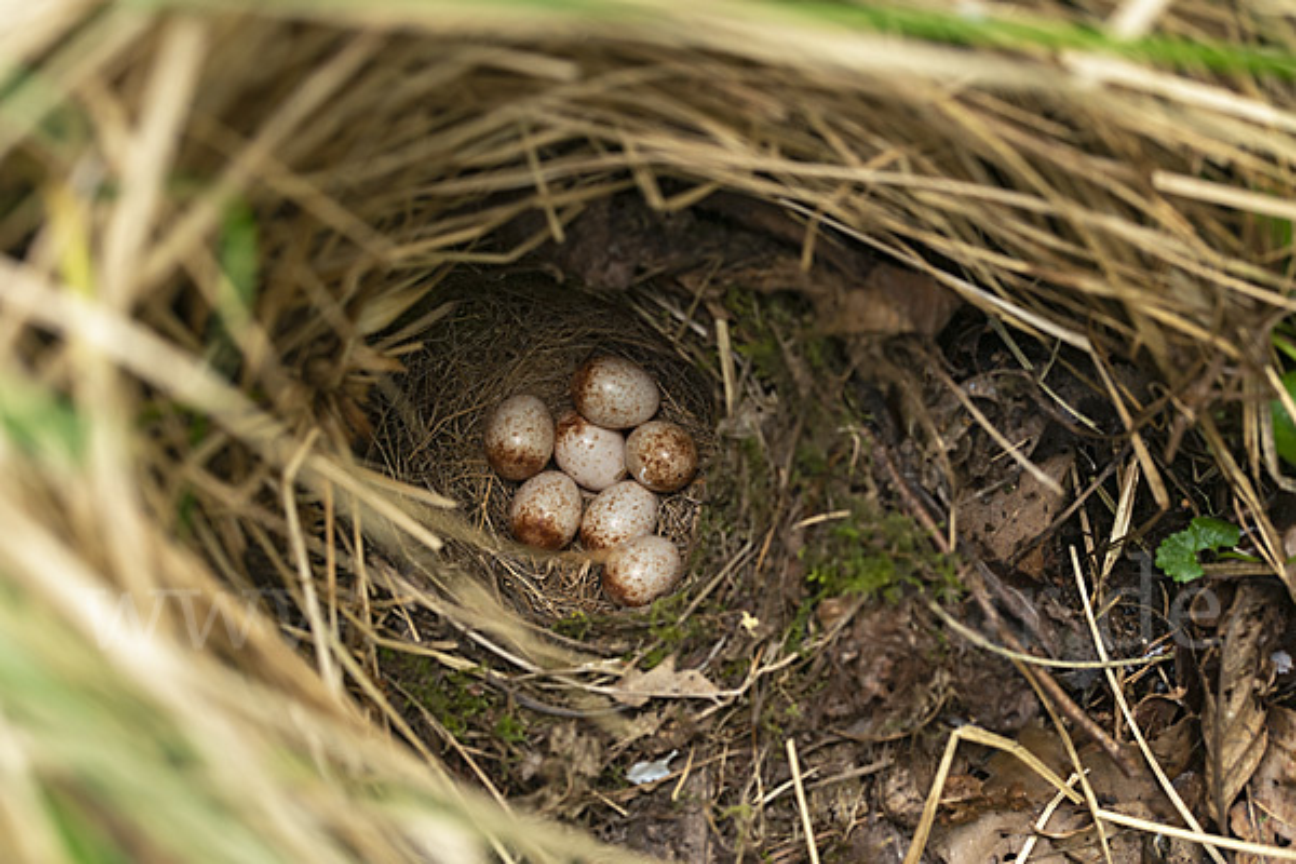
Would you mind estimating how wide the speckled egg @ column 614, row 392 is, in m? 0.016
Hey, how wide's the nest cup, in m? 0.071
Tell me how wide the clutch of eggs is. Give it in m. 0.044
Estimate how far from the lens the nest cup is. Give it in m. 0.352
